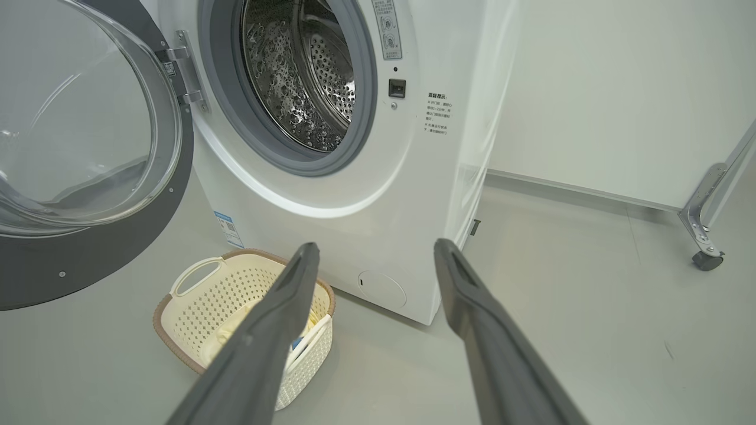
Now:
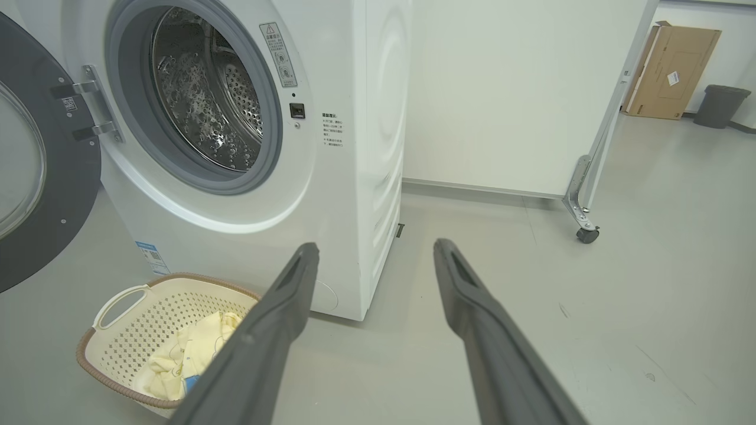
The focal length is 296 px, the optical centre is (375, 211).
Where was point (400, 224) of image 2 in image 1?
[476, 220]
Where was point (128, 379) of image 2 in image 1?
[197, 346]
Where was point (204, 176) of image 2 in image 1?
[284, 153]
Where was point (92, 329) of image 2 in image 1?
[169, 296]
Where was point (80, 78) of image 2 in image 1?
[173, 44]
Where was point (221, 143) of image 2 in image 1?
[300, 118]
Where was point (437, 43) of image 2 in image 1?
[549, 15]
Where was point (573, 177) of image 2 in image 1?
[698, 188]
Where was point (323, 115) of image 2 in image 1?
[430, 96]
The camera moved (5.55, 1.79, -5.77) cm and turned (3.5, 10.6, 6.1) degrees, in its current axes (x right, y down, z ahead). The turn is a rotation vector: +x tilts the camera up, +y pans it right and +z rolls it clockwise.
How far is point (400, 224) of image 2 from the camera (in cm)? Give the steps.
Match in image 1: (476, 220)
Lens distortion: small
Without the rotation = (476, 220) rotated by (-3.5, -10.6, -6.1) degrees = (419, 230)
Shift in x = 419 - 400 = 19 px
Pixels from centre = 419 - 375 = 44 px
Depth = (focal length * move right - pixels from centre * move ahead) / shift = (296 * 5.55 - 44 * (-5.77)) / 19 = (1642.8 - (-253.88)) / 19 = 1896.68 / 19 = 99.8 cm
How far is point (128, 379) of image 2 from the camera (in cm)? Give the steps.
Match in image 1: (197, 346)
Lens distortion: too large to triangulate
Depth by eye: about 52.7 cm
